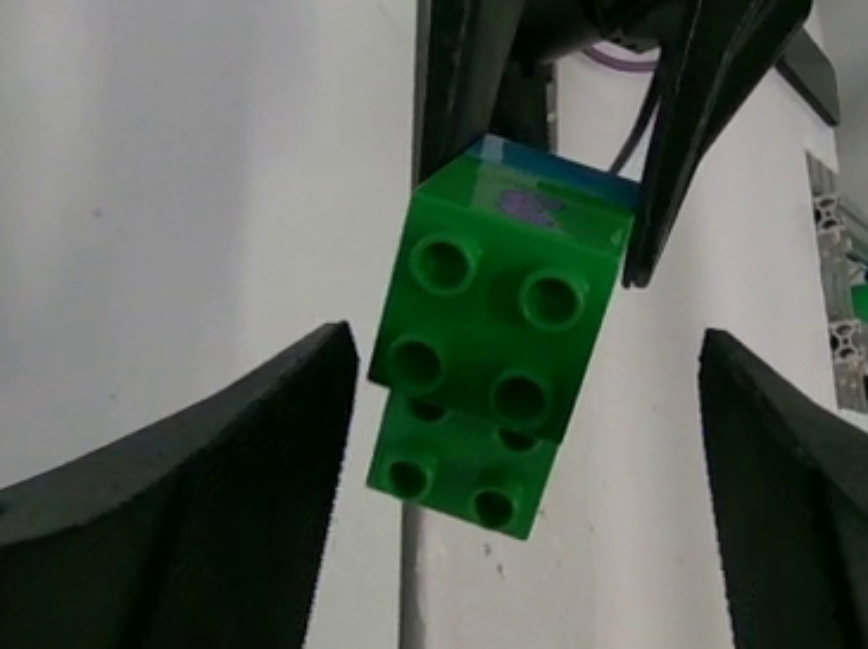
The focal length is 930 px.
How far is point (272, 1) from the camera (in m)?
0.369
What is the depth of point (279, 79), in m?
0.362
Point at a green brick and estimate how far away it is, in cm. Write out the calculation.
Pixel: (476, 471)
Opposite edges: (378, 438), (543, 492)
Apparent size = √((543 − 378)² + (492 − 438)²) = 174 px
Physical size ≈ 2.6 cm
Distance = focal length × physical size ÷ apparent size = 930 × 2.6 ÷ 174 = 13.9 cm
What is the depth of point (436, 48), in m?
0.149
